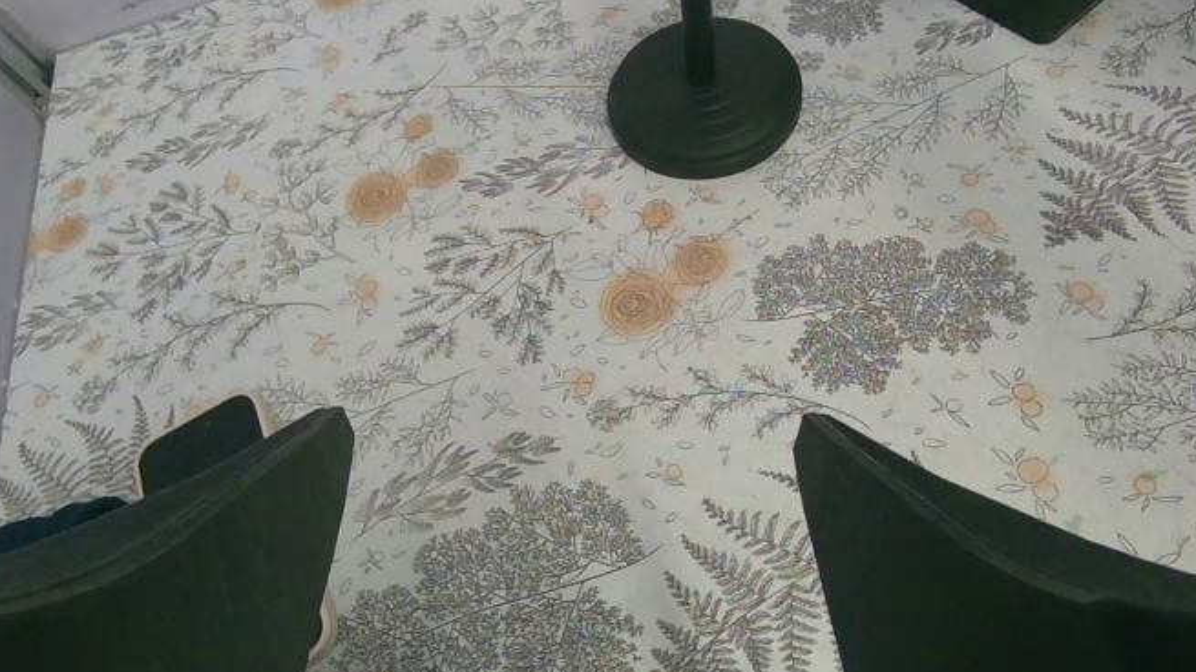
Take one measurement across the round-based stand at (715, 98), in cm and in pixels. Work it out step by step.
Physical size ~ 10.9 cm
Opposite edges: (608, 98), (800, 98)
Size in the image = 800 - 608 = 192 px
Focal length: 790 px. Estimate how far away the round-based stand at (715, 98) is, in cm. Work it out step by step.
Distance = focal length * physical size / size in the image = 790 * 10.9 / 192 = 44.8 cm
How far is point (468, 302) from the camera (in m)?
0.43
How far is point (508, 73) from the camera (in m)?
0.51
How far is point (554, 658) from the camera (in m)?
0.34
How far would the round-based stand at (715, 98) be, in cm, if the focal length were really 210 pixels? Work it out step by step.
Distance = focal length * physical size / size in the image = 210 * 10.9 / 192 = 11.9 cm
